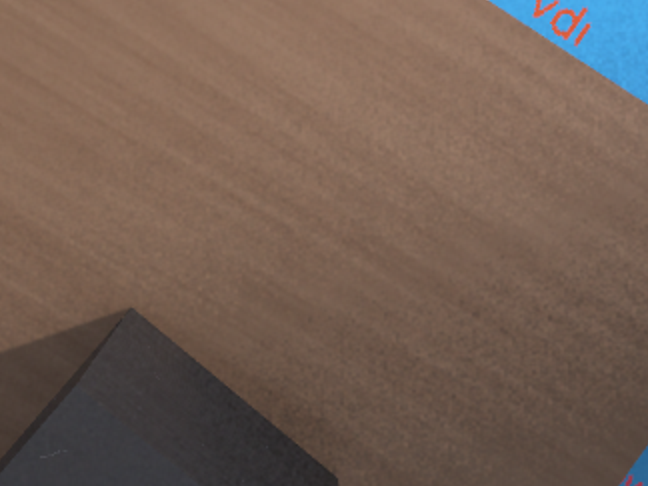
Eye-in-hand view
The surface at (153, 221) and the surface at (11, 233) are 0.028 m apart.
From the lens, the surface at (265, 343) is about 0.186 m away.
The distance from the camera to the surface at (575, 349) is 0.190 m.
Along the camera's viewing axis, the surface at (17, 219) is 0.179 m out.
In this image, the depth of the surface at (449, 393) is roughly 0.190 m.
